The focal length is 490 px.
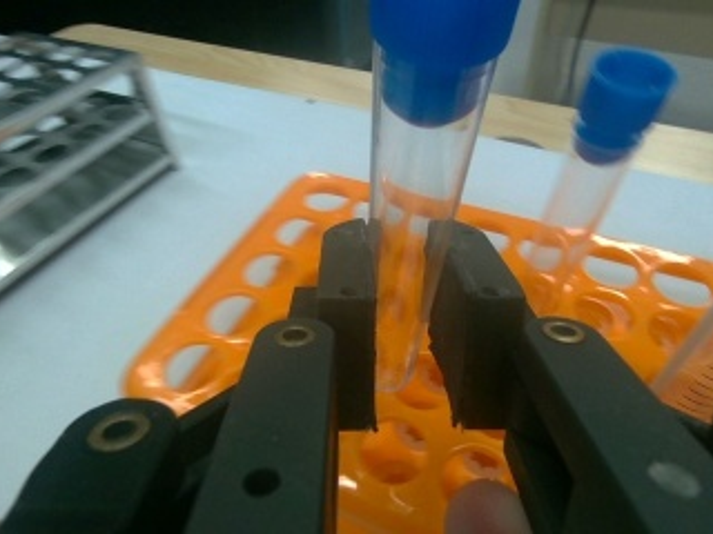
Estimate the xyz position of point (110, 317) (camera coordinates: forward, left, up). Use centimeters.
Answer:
(22.9, 11.6, -2.4)

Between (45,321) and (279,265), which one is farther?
(45,321)

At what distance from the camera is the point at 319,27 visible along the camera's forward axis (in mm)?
1406

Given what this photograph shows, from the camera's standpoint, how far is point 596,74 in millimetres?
97

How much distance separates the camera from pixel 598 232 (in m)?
0.248

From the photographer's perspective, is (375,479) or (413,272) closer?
(413,272)

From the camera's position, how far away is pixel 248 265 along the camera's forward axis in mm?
178

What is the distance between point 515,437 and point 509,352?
0.54 inches

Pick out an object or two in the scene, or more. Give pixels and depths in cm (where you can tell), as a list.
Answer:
- rack (250, 310): 16.5 cm
- clear blue-capped tube (417, 201)

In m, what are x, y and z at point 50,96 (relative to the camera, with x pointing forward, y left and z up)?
(0.232, 0.146, 0.082)

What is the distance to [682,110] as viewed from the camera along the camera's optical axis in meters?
1.557

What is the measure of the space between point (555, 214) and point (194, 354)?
0.117m

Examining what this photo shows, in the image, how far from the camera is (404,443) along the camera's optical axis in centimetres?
12.8

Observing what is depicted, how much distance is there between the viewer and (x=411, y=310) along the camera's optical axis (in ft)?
0.293

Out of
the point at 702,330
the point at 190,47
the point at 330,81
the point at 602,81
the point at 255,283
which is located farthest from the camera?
the point at 190,47

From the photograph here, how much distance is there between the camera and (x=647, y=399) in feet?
0.196

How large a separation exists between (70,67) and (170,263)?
11.6 centimetres

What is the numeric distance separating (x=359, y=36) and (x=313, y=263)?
5.214ft
